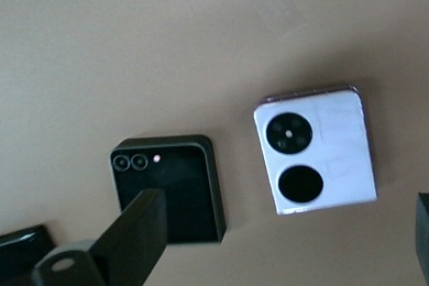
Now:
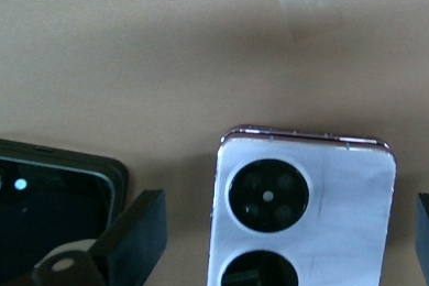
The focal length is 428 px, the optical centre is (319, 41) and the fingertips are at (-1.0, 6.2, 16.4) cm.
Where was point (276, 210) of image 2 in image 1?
[296, 140]
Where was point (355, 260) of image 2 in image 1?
[352, 159]
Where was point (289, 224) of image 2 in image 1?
[306, 147]
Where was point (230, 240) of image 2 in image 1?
[276, 163]
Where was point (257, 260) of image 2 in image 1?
[295, 170]
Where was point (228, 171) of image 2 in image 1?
[262, 125]
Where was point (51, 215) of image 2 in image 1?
[177, 171]
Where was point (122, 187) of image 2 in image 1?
[209, 147]
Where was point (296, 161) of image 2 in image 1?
[298, 110]
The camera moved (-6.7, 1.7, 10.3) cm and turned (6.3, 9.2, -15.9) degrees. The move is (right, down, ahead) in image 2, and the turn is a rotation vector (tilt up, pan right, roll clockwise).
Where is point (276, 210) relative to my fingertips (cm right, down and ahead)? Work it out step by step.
In image 1: (296, 140)
Lens distortion: small
Corrected for the turn = (296, 140) rotated by (-6.3, -9.2, 15.9) degrees = (190, 173)
Disparity in x = 190 - 276 = -86 px
Pixels from centre = 190 - 319 = -129 px
Depth = (focal length · move right - pixels from centre · move ahead) / disparity = (428 · (-6.7) - (-129) · 10.3) / (-86) = (-2867.6 - (-1328.7)) / (-86) = -1538.9 / (-86) = 17.9 cm
Right of the camera = (x - centre x) · depth / focal length = (276 - 319) · 17.9 / 428 = -1.8 cm
Down from the camera = (y - centre y) · depth / focal length = (210 - 41) · 17.9 / 428 = 7.1 cm
From the fingertips = (right, down, depth) - fingertips = (-1.8, 7.1, 17.9) - (-1.0, 6.2, 16.4) = (-0.8, 0.9, 1.5) cm
Would the fingertips close on that exact spot? maybe
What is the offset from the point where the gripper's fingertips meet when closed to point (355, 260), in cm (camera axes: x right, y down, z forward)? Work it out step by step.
In image 1: (352, 159)
Lens distortion: small
Corrected for the turn = (352, 159) rotated by (-6.3, -9.2, 15.9) degrees = (242, 207)
Disparity in x = 242 - 355 = -113 px
Pixels from centre = 242 - 319 = -77 px
Depth = (focal length · move right - pixels from centre · move ahead) / disparity = (428 · (-6.7) - (-77) · 10.3) / (-113) = (-2867.6 - (-793.1)) / (-113) = -2074.5 / (-113) = 18.4 cm
Right of the camera = (x - centre x) · depth / focal length = (355 - 319) · 18.4 / 428 = 1.5 cm
Down from the camera = (y - centre y) · depth / focal length = (260 - 41) · 18.4 / 428 = 9.4 cm
From the fingertips = (right, down, depth) - fingertips = (1.5, 9.4, 18.4) - (-1.0, 6.2, 16.4) = (2.5, 3.2, 2.0) cm
Would the fingertips close on that exact spot? no
